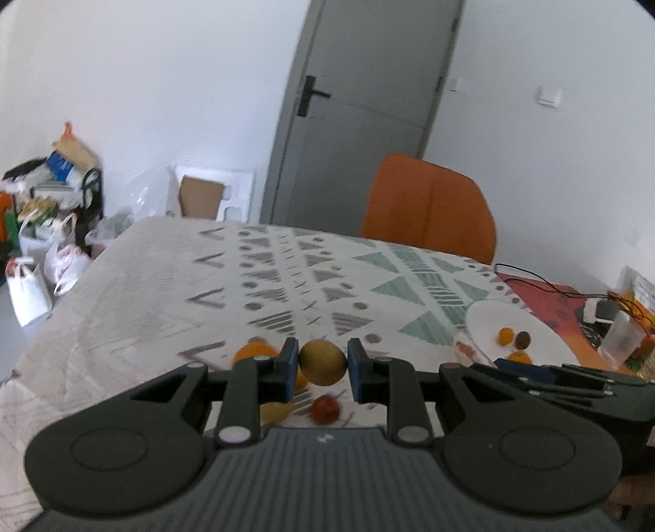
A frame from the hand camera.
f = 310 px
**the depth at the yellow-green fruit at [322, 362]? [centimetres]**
Approximately 13.0 centimetres.

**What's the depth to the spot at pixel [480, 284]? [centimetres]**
Approximately 52.9 centimetres.

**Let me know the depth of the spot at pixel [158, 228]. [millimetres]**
Estimated at 428 millimetres.

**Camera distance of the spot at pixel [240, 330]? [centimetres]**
The spot at pixel [240, 330] sits about 28.7 centimetres away.

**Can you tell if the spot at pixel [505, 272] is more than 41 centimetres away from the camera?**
Yes.

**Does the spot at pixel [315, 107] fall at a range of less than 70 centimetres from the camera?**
No.

